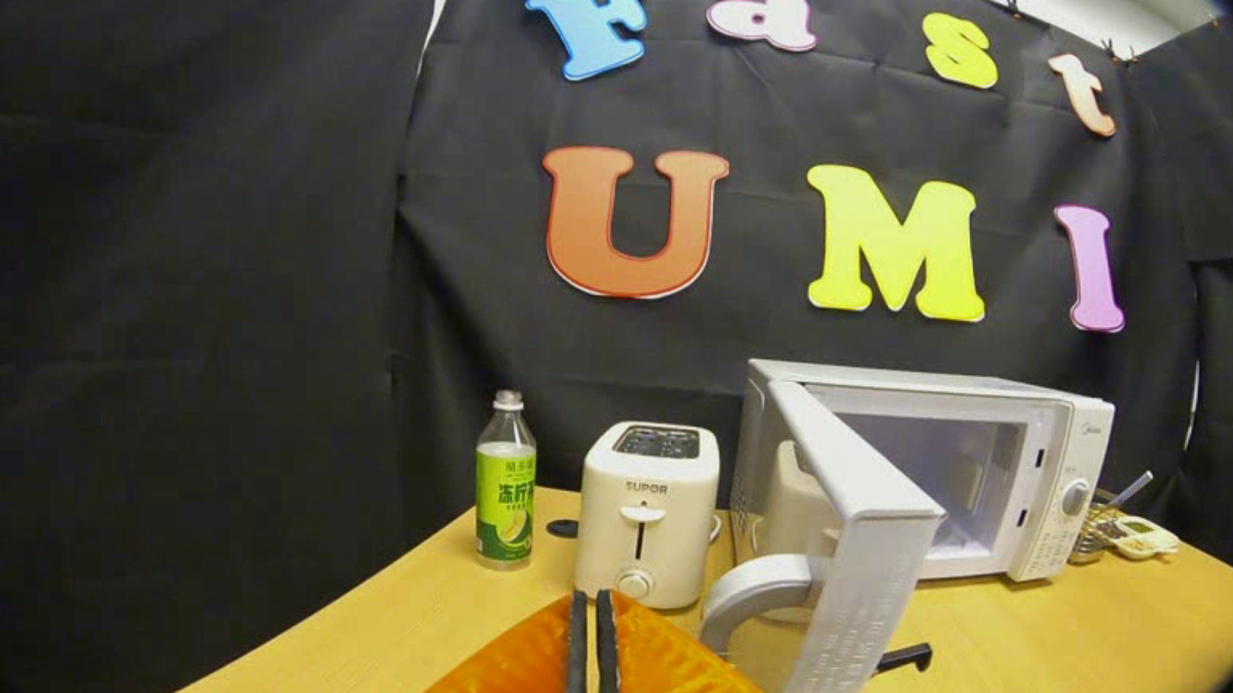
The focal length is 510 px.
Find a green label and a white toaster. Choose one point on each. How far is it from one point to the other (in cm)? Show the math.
Green label: at (504, 475), depth ~ 47.1 cm
White toaster: at (654, 462), depth ~ 42.4 cm
Offset across the image ~ 14.0 cm
Depth offset = 47.1 - 42.4 = 4.7 cm
Straight-line distance = sqrt(offset across the image**2 + depth offset**2) = sqrt(14.0**2 + 4.7**2) = 14.8 cm
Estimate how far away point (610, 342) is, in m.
0.819
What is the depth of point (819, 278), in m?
0.783
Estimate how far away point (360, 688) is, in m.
0.254
